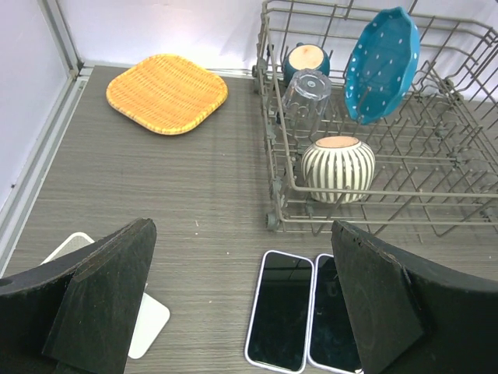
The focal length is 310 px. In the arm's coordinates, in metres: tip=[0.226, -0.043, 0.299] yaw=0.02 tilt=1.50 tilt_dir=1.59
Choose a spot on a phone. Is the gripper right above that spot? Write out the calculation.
Phone: pixel (277, 334)
Spot straight below the gripper: (218, 335)
Error right in the picture ~ 0.072 m
Error up in the picture ~ 0.001 m
Picture right, in the arm's axes = (cos(yaw), sin(yaw)) = (cos(0.02), sin(0.02)) = (1.000, 0.020)
Picture up, in the arm's axes = (-sin(yaw), cos(yaw)) = (-0.020, 1.000)
Move = error right * picture right + error up * picture up = 0.072 * (1.000, 0.020) + 0.001 * (-0.020, 1.000) = (0.072, 0.002) m
Goal = tip + move = (0.226, -0.043) + (0.072, 0.002) = (0.298, -0.041) m
Distance to move = sqrt(0.072**2 + 0.002**2) = 0.072 m
Lined up (within 0.02 m)? 0.072 >= 0.02, so no
